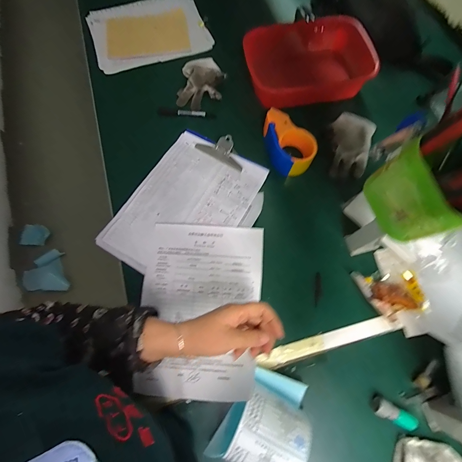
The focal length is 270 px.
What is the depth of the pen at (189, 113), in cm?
63.9
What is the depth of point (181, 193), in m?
0.533
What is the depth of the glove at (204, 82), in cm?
65.3
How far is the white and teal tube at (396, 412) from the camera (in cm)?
42.3
